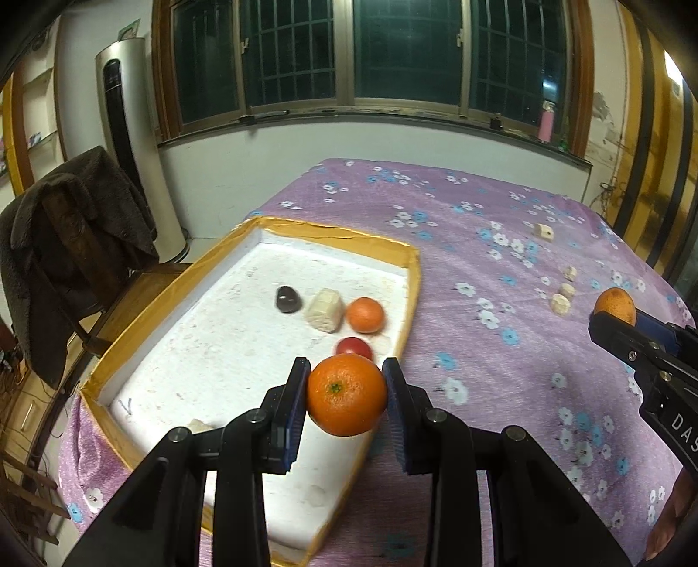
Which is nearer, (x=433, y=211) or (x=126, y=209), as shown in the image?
(x=433, y=211)

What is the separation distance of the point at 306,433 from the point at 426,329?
0.468 feet

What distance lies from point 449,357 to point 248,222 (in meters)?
0.28

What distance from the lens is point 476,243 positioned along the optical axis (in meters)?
0.35

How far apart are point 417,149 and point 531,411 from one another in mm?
1247

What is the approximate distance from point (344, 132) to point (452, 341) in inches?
48.78

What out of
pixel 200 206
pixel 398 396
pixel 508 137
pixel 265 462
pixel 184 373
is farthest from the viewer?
pixel 200 206

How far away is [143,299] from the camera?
674mm

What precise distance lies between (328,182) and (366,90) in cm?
98.3

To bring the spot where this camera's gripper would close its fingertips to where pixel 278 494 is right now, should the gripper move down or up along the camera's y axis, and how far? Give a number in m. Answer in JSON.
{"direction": "down", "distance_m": 0.096}

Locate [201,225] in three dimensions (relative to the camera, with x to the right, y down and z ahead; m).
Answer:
(-1.067, -0.515, 1.740)

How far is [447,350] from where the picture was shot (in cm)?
22.6

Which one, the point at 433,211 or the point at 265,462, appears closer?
the point at 265,462

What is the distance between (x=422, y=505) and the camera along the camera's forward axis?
5.15 inches

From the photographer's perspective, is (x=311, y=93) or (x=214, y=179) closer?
(x=311, y=93)

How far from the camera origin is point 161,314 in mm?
218

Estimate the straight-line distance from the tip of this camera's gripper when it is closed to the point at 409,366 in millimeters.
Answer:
104

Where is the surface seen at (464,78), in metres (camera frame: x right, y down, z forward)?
(0.551, -1.005, 0.855)

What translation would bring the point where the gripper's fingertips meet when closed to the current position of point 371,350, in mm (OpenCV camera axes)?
(20, 9, 75)

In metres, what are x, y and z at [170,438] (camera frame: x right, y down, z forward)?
(-0.053, 0.043, 0.060)

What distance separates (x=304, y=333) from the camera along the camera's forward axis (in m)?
0.24

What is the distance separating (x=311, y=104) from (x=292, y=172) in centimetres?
40.6

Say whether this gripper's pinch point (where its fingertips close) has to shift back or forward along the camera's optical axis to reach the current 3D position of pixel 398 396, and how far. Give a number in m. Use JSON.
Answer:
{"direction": "back", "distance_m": 0.044}

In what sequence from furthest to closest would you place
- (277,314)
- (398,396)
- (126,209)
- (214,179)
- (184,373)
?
(214,179)
(126,209)
(277,314)
(184,373)
(398,396)

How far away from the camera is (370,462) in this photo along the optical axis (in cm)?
15.7

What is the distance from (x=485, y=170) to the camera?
3.550 feet

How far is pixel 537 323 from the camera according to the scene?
0.24 metres
